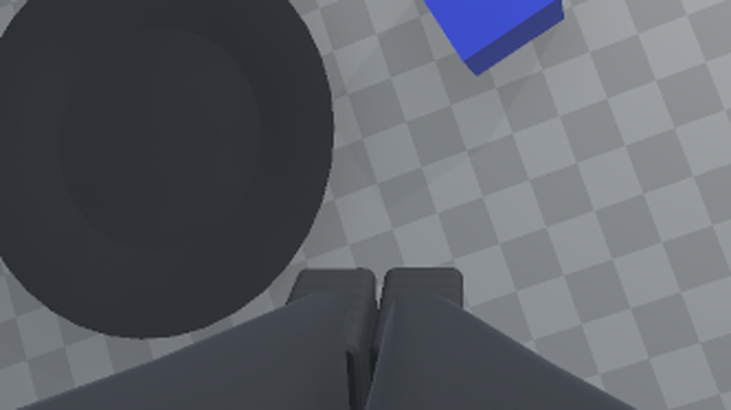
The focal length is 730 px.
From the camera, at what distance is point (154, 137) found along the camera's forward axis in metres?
0.434

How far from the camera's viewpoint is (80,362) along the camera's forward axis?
0.453 metres

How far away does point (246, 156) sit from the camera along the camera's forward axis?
41.6cm

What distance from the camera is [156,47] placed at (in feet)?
1.421

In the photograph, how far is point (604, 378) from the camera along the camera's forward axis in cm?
36.2

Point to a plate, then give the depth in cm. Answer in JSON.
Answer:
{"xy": [152, 139], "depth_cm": 43.4}

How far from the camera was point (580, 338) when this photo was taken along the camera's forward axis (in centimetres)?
36.5

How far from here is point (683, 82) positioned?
1.141 feet
